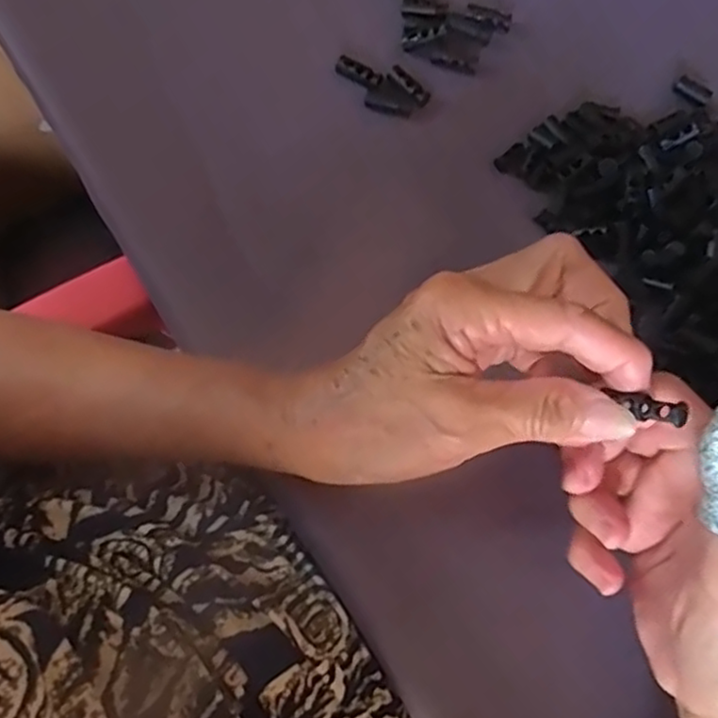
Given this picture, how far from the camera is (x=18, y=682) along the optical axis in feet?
0.645

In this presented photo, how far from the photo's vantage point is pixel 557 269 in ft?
0.804

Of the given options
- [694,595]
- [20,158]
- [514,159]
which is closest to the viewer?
[694,595]

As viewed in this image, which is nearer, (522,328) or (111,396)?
(522,328)

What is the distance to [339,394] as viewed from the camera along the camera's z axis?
0.760 ft

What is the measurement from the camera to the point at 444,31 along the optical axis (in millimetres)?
344

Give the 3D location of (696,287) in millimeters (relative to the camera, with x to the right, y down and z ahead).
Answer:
(153, -32, 304)

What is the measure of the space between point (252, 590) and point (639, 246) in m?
0.237

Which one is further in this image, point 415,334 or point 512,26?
point 512,26

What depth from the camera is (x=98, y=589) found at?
0.254 metres

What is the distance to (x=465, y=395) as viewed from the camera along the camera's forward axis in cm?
22.1

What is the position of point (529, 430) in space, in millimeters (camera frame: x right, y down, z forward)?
(56, 23, 221)

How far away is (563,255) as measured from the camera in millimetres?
245

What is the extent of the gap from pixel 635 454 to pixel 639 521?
1.05 inches

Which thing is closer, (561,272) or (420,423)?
(420,423)

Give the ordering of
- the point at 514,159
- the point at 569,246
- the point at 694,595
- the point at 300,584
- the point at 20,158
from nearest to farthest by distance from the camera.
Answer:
the point at 694,595, the point at 569,246, the point at 300,584, the point at 514,159, the point at 20,158

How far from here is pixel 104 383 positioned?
0.841ft

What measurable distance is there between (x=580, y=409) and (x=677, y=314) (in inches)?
4.48

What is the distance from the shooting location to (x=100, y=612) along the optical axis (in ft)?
0.805

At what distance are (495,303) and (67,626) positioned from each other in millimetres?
191

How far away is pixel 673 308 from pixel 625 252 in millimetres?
35

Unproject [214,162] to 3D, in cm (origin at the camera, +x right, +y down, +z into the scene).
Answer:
(-16.5, -22.4, 76.5)

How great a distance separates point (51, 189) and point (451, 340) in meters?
0.753
